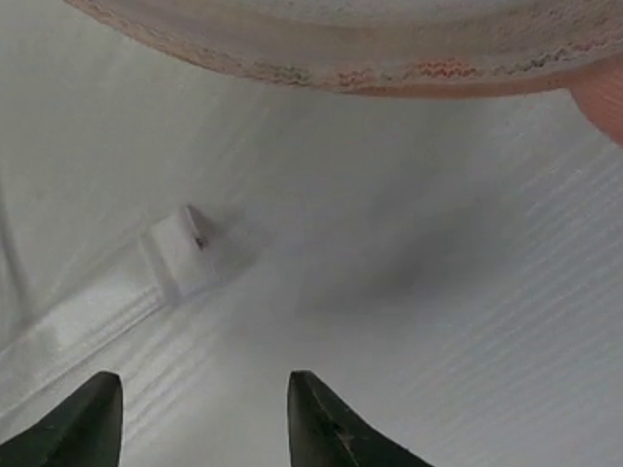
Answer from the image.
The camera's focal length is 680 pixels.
[request] How far off is point (457, 210) from whoever took this picture (mm)?
[reply] Around 149 millimeters.
[request] How far off is point (186, 236) from whoever took this picture (mm)?
[reply] Around 157 millimeters.
[request] How far off is point (596, 168) from whoever took this picture (mm)?
[reply] Around 142 millimeters.
